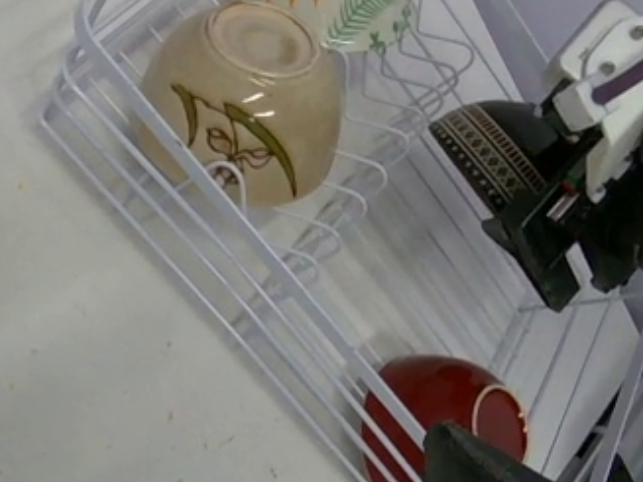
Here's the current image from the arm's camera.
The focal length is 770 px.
Using the beige bowl at 240,81 as the anchor, say whether the red bowl at 441,388 is right or left of it in the image.
right

If someone slid the beige bowl at 240,81 over to the red bowl at 441,388, would it travel up or down in the frame?
down

